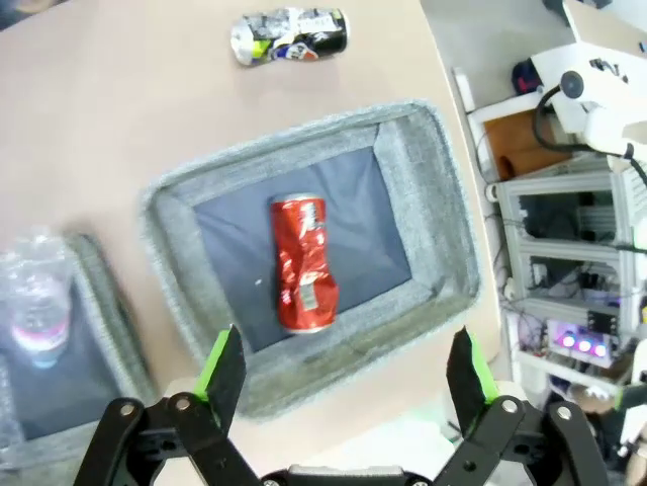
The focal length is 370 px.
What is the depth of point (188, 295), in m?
0.318
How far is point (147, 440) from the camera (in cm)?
8.4
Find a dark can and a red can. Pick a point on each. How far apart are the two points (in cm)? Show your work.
Dark can: at (290, 34), depth ≈ 31.2 cm
Red can: at (304, 265), depth ≈ 32.3 cm
Gap across the image ≈ 22.1 cm
Depth gap = 32.3 − 31.2 = 1.1 cm
Straight-line distance = √(gap across the image² + depth gap²) = √(22.1² + 1.1²) = 22.1 cm
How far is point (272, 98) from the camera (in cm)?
35.2
